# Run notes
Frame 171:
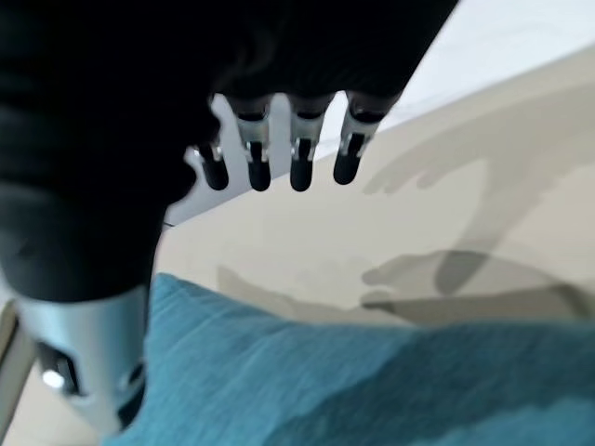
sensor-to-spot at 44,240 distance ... 52 millimetres
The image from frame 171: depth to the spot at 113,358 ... 69 millimetres
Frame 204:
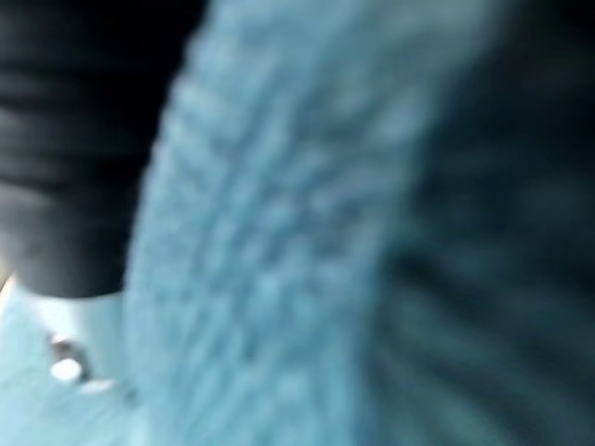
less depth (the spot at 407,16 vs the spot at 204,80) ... the spot at 407,16
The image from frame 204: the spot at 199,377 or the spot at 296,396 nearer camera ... the spot at 296,396
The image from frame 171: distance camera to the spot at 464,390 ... 103 millimetres
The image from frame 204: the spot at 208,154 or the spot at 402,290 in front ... the spot at 402,290
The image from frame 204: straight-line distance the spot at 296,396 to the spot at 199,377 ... 33 millimetres
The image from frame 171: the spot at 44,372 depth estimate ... 68 millimetres
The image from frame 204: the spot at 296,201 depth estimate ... 61 millimetres
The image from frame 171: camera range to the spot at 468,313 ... 192 millimetres
